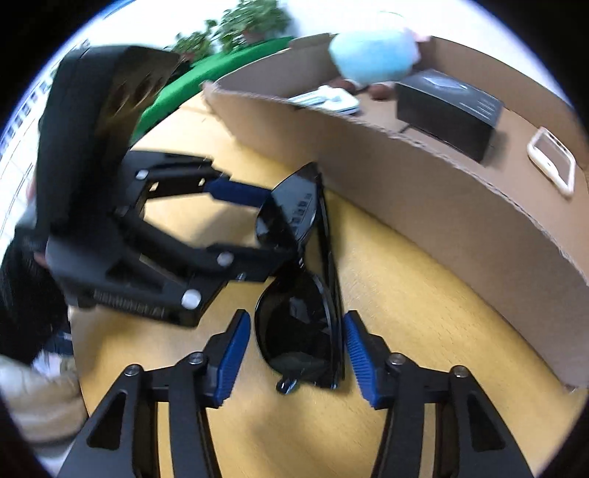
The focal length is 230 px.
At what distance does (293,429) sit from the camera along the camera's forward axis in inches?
4.03

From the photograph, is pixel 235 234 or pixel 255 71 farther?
pixel 255 71

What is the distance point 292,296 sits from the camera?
11.7 cm

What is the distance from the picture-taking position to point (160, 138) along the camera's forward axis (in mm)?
355

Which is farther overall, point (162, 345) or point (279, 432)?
point (162, 345)

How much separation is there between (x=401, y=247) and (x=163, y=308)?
0.14 m

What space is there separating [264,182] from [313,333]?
0.464 ft

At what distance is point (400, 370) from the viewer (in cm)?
6.4

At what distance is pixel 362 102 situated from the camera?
214 millimetres

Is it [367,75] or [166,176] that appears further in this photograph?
[367,75]

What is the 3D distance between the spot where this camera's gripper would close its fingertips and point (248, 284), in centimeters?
4.6

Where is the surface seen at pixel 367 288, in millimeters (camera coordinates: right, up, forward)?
(43, -21, 130)

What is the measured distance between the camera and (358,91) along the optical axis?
22.9 cm

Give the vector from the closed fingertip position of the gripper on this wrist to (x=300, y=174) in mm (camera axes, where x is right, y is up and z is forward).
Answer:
(2, 88, 13)

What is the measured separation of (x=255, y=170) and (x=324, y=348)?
174mm

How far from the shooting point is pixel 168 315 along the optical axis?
0.08 m

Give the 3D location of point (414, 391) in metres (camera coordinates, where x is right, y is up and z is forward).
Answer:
(0.036, -0.042, 0.053)

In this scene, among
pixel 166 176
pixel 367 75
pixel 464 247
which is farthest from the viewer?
pixel 367 75

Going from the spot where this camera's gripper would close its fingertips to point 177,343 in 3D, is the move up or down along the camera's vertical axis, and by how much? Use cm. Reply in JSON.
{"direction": "down", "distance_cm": 3.4}

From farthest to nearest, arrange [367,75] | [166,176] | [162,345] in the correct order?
[367,75], [162,345], [166,176]

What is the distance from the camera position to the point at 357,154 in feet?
0.34

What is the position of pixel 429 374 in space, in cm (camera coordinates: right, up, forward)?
(4.9, -4.5, 6.4)

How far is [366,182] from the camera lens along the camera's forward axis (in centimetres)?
11.8

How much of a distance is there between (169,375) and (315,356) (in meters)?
0.07

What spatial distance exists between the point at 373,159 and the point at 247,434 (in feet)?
0.56

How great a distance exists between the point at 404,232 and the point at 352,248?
3.6cm

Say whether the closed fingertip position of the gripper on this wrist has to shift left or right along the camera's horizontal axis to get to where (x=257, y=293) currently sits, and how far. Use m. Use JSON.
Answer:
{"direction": "left", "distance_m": 0.027}
